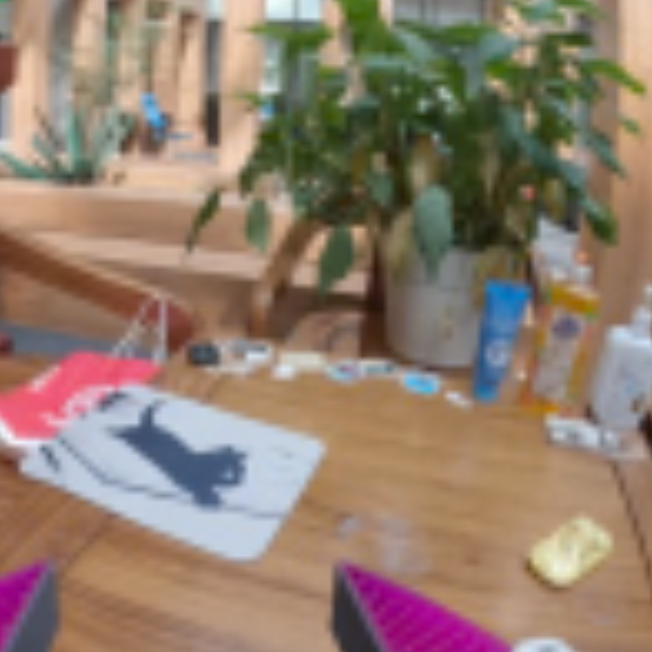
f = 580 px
I'd like to know the distance between the grey mouse mat @ (236, 495) and the dark mouse @ (176, 455). Answer: About 3.3 inches.
I want to know how far the grey mouse mat @ (236, 495) is from the camera. Answer: Roughly 20.3 inches from the viewpoint.
How much more distant than point (535, 575) is point (29, 222)? Answer: 76.0 inches farther.
How far does the round wooden table @ (196, 628) lie from the point of view of this shot? Answer: Its depth is about 14.4 inches.
Where along the depth axis is the dark mouse @ (176, 455), counting from the camera? Answer: That's 22.0 inches.
camera to point (522, 602) distance pls Answer: Estimated at 17.1 inches.
Is point (562, 355) farther from the camera than point (96, 296)? Answer yes or no. Answer: no
Distance of point (329, 116) from the lens? Answer: About 53.1 inches from the camera.
